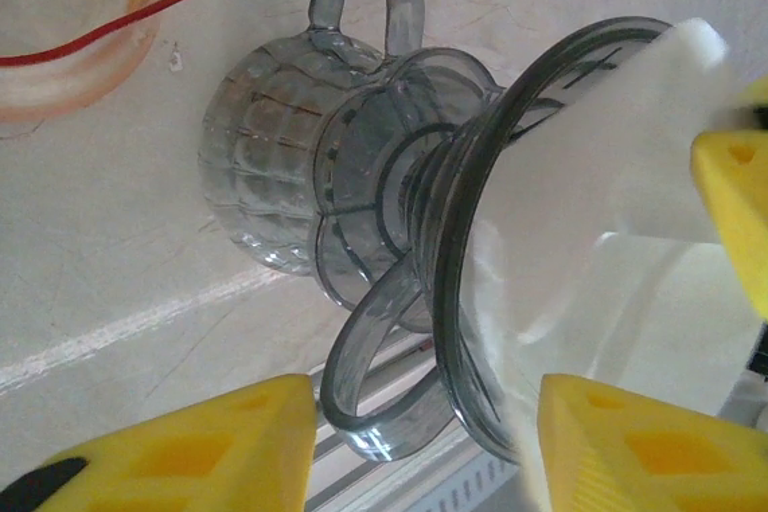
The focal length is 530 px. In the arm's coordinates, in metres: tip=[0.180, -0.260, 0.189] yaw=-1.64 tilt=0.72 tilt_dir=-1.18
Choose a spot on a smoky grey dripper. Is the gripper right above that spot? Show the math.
Smoky grey dripper: pixel (449, 281)
Going straight down, the gripper lands at: (179, 236)
Gap right in the image ≈ 0.008 m
Gap up in the image ≈ 0.020 m, after correcting for the viewing angle (in raw pixels, the point is below the landing spot)
Image right, in the arm's axes = (cos(yaw), sin(yaw)) = (cos(-1.64), sin(-1.64)) = (-0.069, -0.998)
Image up, in the arm's axes = (-sin(yaw), cos(yaw)) = (0.998, -0.069)
Move = gap right · image right + gap up · image up = 0.008 · (-0.069, -0.998) + 0.020 · (0.998, -0.069) = (0.019, -0.009) m
Target = tip + move = (0.180, -0.260) + (0.019, -0.009) = (0.199, -0.269) m
Length of the move = √(0.019² + (-0.009)²) = 0.021 m
Lined up (within 0.02 m)? 0.021 ≥ 0.02, so no
